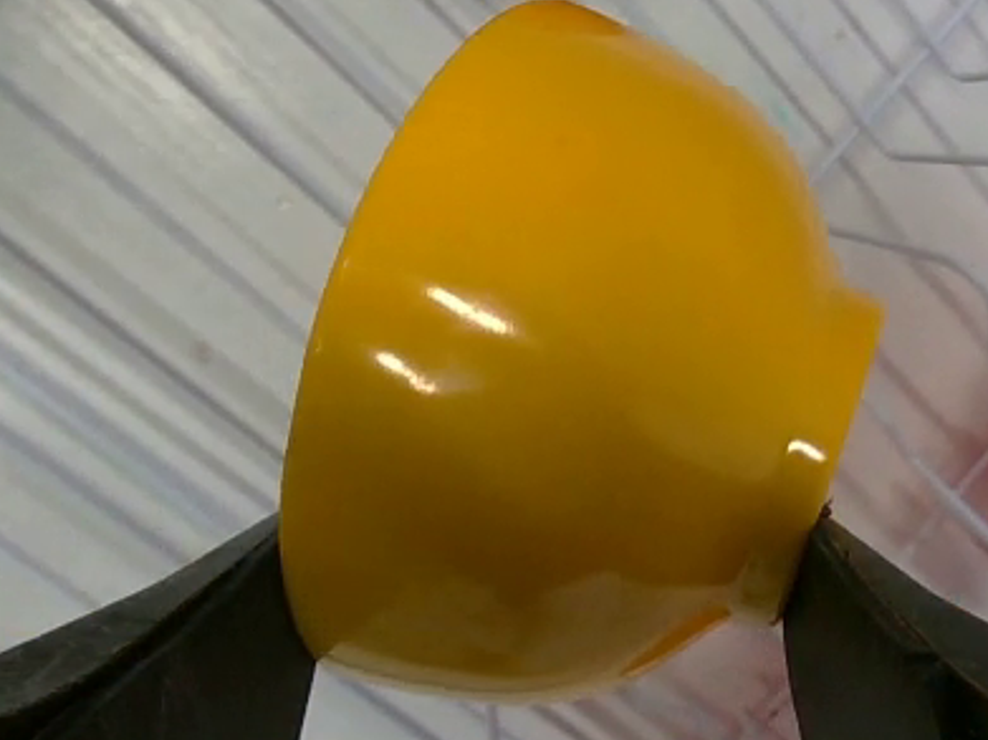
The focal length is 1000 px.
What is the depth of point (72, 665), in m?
0.09
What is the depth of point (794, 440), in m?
0.13
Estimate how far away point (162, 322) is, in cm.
26.2
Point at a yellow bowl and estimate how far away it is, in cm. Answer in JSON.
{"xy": [567, 357], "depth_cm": 11.2}
